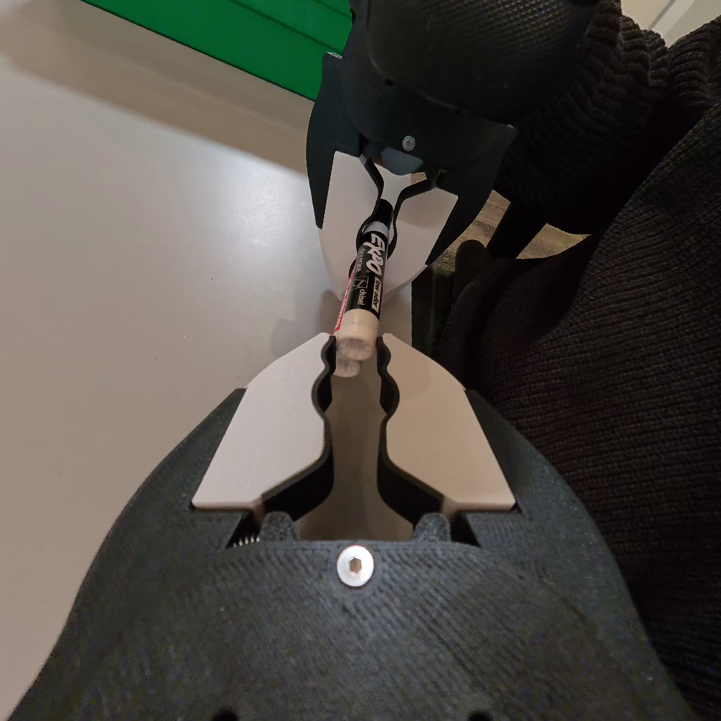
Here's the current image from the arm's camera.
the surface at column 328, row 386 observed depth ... 102 mm
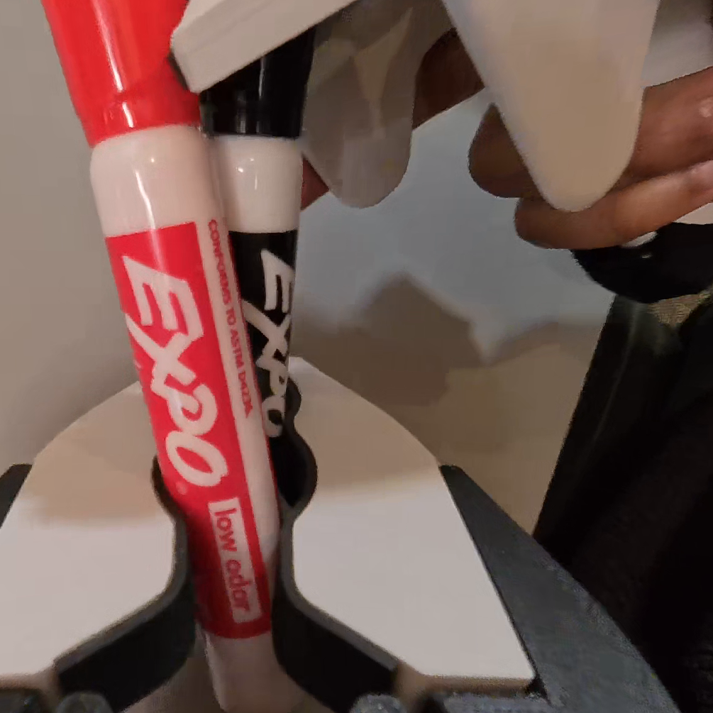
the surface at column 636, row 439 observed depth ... 286 mm
